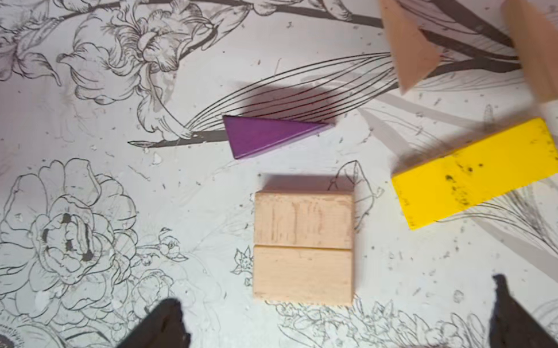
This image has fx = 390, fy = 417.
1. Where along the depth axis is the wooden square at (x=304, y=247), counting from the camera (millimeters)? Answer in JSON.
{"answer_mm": 239}
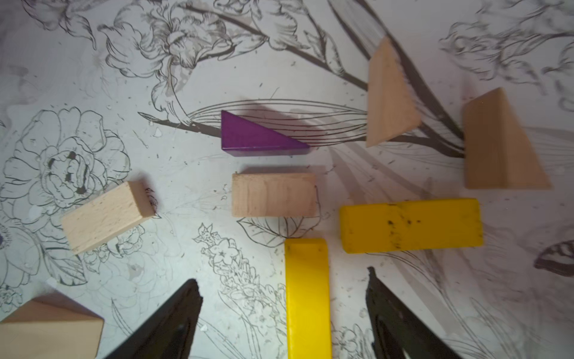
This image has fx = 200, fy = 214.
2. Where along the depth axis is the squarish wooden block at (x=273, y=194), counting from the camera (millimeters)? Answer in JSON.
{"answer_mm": 144}
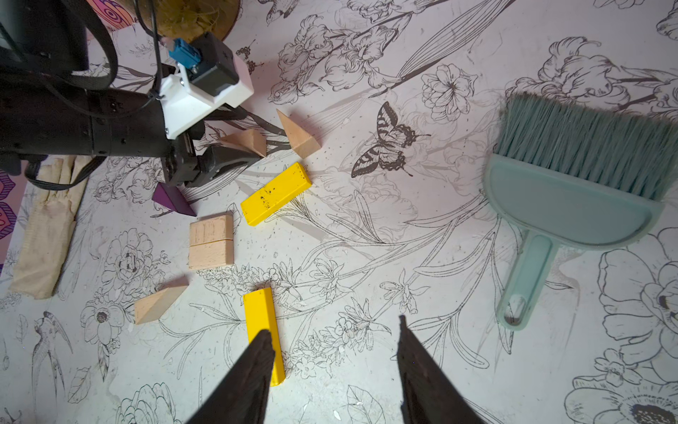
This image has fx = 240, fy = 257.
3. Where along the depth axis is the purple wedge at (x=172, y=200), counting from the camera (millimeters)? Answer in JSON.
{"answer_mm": 324}
